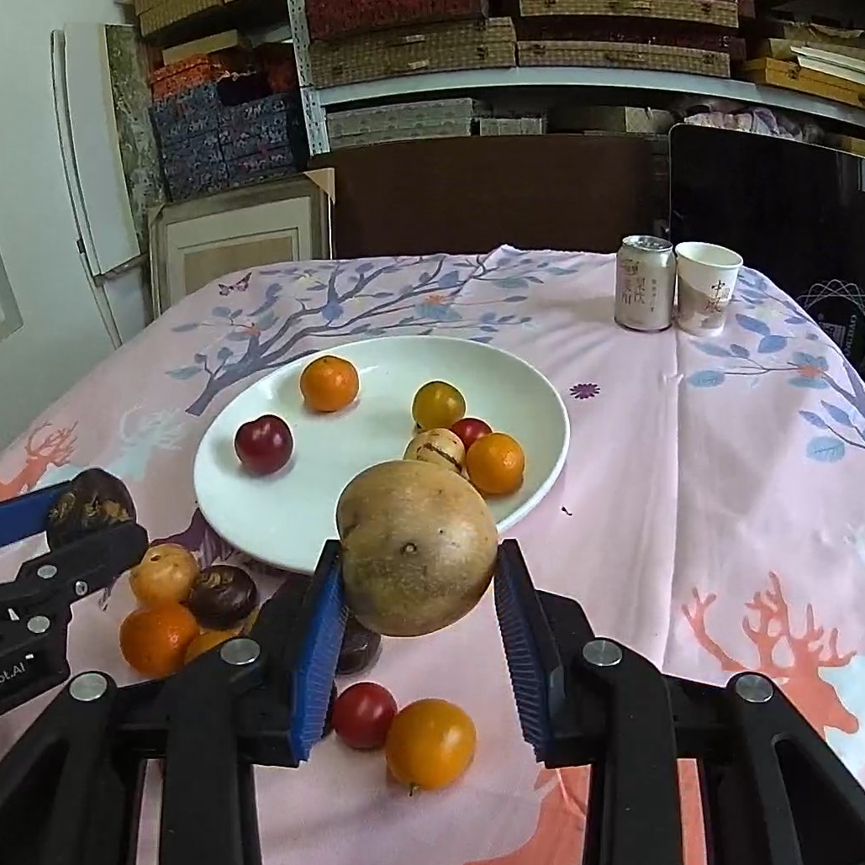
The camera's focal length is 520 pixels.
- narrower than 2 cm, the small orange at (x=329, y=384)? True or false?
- False
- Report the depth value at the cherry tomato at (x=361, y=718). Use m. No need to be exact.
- 0.19 m
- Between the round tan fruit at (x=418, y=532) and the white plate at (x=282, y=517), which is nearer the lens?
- The round tan fruit
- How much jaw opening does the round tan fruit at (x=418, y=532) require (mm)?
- 35 mm
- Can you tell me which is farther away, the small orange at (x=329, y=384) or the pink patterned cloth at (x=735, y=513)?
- The small orange
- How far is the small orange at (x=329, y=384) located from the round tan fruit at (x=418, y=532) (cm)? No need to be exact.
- 31 cm
